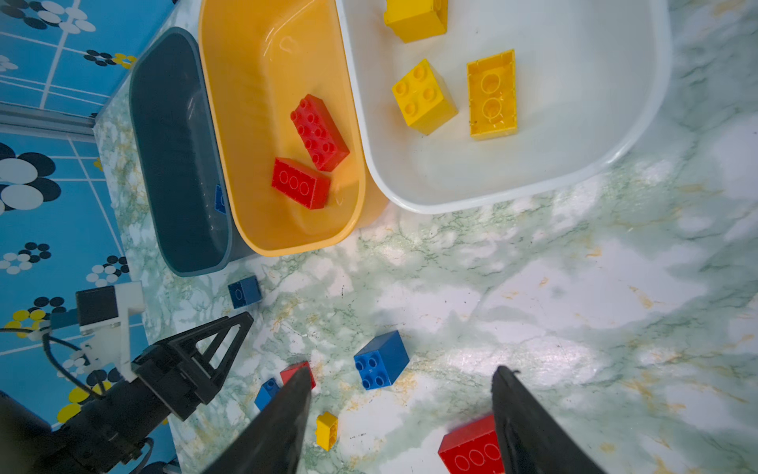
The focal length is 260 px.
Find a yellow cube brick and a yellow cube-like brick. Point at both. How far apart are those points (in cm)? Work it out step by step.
Yellow cube brick: at (490, 73), depth ≈ 18.5 cm
Yellow cube-like brick: at (417, 18), depth ≈ 19.6 cm
Gap across the image ≈ 6.7 cm
Depth gap = 19.6 − 18.5 = 1.1 cm
Distance = √(gap across the image² + depth gap²) = √(6.7² + 1.1²) = 6.8 cm
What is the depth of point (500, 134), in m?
0.193
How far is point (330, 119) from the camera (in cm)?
27.1
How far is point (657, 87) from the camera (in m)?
0.117
